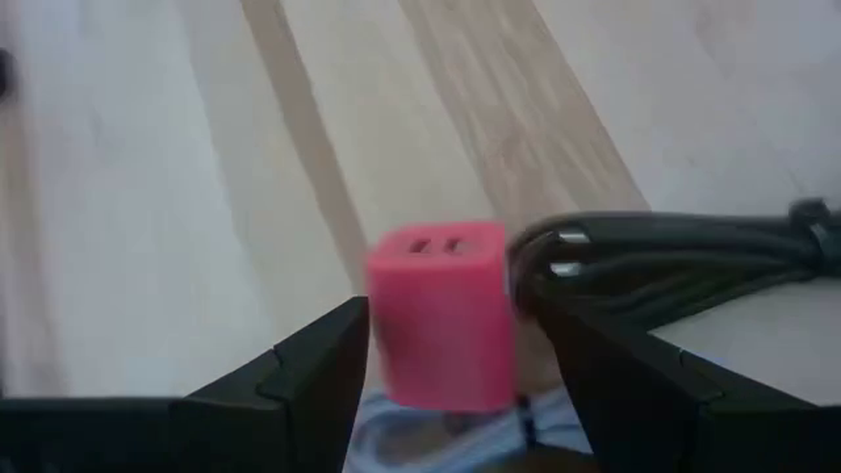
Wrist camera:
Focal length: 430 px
the pink charger z distance from camera: 3.9 inches
lateral gap to the pink charger: left by 0.2 inches
